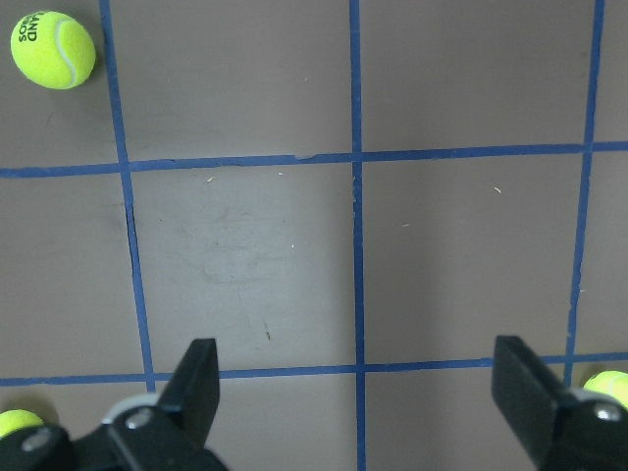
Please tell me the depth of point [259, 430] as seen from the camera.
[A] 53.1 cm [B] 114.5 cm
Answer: [A]
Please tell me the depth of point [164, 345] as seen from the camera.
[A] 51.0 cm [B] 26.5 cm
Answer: [A]
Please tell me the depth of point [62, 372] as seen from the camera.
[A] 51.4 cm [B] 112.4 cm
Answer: [A]
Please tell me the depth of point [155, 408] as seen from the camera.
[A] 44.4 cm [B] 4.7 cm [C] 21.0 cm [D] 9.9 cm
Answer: [D]
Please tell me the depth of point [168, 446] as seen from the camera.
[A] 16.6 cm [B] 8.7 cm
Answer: [B]
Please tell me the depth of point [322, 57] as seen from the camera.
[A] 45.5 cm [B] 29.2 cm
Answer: [A]
